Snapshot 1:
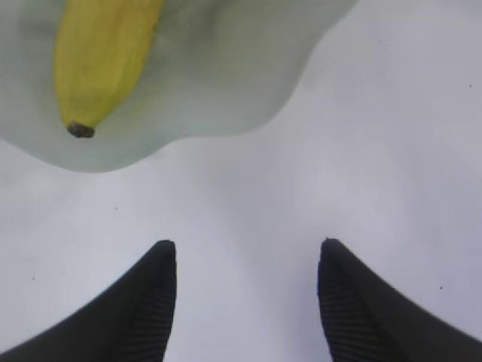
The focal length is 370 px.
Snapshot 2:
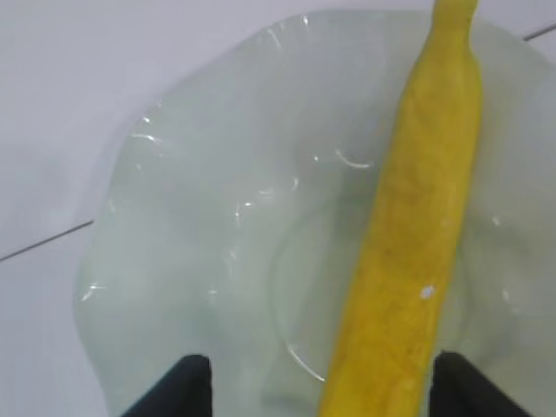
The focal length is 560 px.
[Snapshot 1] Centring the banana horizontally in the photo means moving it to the right.
